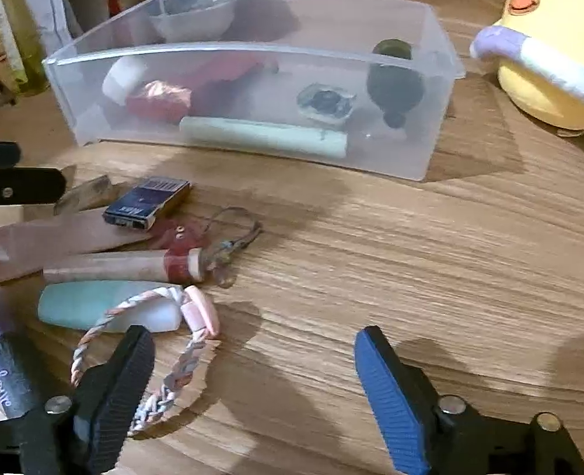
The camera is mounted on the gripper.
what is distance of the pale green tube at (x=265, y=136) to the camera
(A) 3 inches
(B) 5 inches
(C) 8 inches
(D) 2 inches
(C)
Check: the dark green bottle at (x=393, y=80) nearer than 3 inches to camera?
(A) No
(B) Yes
(A)
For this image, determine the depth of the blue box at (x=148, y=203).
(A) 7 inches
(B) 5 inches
(A)
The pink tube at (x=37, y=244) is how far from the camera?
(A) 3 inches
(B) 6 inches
(B)
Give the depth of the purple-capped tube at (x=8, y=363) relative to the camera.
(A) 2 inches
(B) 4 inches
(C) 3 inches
(B)
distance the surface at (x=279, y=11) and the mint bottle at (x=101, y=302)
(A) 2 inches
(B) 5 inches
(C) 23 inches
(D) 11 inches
(D)
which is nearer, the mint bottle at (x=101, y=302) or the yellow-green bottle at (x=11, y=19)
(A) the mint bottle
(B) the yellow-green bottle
(A)
